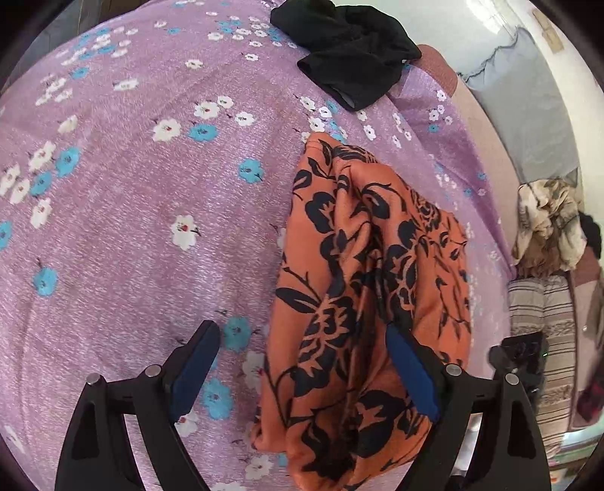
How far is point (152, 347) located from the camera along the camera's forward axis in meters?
0.096

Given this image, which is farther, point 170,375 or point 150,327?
point 150,327

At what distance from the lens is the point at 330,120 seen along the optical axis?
0.234 m

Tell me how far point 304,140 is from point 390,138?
0.193 metres

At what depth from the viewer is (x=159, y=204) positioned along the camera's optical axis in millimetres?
120

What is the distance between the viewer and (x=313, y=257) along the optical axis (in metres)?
0.147

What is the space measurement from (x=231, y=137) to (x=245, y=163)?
30mm

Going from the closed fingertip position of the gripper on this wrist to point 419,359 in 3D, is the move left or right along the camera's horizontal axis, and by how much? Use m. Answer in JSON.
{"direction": "right", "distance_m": 0.048}

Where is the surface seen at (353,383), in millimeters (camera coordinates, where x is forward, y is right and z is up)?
(111, 29, -67)

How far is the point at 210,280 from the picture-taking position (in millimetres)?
125

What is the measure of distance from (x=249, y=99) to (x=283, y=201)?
12.0 cm

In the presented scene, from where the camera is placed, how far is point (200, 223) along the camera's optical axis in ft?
0.430

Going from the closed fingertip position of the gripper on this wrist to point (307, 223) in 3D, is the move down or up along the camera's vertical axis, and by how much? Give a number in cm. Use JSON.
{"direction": "up", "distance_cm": 5.9}

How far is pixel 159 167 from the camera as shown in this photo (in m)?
0.124

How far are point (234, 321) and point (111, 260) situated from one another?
0.080 m

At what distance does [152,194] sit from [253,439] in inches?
6.15

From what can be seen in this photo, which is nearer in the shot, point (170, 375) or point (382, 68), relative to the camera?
point (170, 375)

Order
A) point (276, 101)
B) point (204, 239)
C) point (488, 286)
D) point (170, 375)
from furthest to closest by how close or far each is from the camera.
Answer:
point (488, 286) → point (276, 101) → point (204, 239) → point (170, 375)

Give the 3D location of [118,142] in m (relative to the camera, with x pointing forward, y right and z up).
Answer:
(0.110, -0.129, 0.083)

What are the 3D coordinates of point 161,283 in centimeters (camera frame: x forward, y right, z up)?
(10.9, -7.6, -1.3)

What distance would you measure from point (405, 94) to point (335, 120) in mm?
248

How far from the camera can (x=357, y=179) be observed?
154 mm

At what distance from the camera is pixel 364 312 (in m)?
0.126

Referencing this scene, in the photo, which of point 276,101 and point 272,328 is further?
point 276,101

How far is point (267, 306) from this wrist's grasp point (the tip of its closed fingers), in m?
0.023

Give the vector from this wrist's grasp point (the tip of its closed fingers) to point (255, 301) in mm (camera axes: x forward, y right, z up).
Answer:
(6, -28, 10)

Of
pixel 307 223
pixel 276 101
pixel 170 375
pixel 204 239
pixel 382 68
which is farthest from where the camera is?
pixel 382 68
